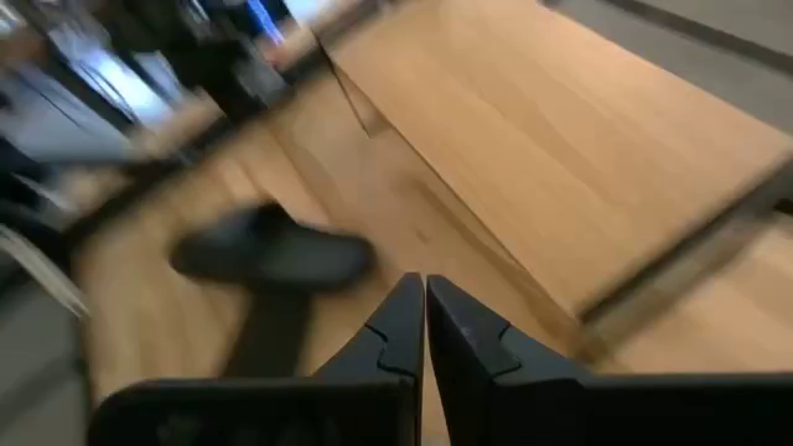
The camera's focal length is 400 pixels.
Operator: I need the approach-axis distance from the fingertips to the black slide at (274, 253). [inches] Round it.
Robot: 13
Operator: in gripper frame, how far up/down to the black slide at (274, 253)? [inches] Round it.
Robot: down by 6
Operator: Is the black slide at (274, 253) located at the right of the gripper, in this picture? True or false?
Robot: False.
